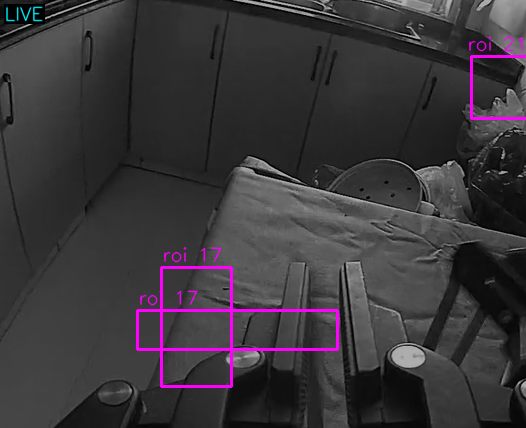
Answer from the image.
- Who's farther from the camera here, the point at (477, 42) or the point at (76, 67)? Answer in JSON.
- {"estimate": "point at (477, 42)"}
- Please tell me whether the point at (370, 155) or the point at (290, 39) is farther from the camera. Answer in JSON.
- {"estimate": "point at (370, 155)"}
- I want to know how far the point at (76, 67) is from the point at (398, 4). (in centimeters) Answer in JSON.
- {"estimate_cm": 139}
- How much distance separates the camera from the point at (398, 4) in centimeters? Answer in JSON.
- {"estimate_cm": 164}
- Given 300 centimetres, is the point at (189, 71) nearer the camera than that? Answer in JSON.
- {"estimate": true}
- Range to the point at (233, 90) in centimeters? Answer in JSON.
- {"estimate_cm": 146}
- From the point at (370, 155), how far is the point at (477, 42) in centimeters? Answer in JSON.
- {"estimate_cm": 72}
